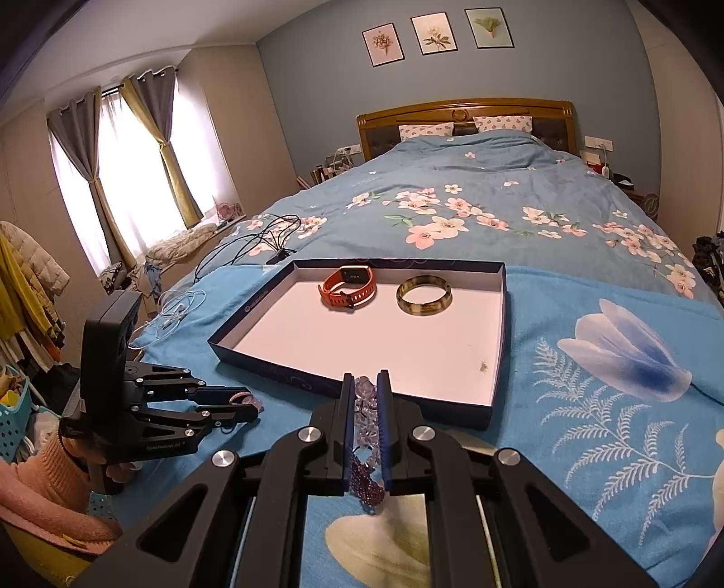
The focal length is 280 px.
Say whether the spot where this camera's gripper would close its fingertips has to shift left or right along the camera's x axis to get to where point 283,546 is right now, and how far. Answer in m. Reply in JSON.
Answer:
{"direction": "left", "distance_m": 0.017}

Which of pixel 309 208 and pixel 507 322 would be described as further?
pixel 309 208

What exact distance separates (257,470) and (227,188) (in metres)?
2.77

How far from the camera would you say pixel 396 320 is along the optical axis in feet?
0.95

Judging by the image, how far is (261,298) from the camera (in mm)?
361

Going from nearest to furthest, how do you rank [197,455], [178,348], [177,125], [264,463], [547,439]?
[264,463] < [547,439] < [197,455] < [178,348] < [177,125]

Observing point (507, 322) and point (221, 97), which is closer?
point (507, 322)

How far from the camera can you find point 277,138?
2.42 meters

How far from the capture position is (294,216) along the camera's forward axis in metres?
1.11

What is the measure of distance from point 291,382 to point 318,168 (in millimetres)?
2550

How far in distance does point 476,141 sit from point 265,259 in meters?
1.58

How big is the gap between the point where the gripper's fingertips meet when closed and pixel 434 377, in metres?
0.11

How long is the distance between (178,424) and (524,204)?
37.96 inches

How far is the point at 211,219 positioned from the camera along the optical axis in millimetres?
2319

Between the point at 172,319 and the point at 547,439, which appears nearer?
the point at 547,439

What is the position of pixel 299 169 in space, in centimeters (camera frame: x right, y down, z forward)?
(-70.3, -158.5, 272.5)

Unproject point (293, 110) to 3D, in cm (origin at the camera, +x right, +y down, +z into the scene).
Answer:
(-72.2, -209.7, 224.0)

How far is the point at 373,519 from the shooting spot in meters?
0.14

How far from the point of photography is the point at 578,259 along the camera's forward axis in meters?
0.42

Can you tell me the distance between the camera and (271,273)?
446mm

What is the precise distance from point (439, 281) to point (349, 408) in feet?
0.82

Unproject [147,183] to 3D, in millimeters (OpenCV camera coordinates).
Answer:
(-1923, -1155, 1715)

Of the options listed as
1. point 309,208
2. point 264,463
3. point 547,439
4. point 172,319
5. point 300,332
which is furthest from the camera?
point 309,208

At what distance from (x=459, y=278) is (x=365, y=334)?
127 millimetres

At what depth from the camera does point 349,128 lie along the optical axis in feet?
7.11

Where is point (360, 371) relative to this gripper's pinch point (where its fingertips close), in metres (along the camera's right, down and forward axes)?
(-0.004, 0.016, 0.117)

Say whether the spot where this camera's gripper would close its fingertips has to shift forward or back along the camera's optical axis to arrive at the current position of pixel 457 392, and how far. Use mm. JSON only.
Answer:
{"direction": "forward", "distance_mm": 74}
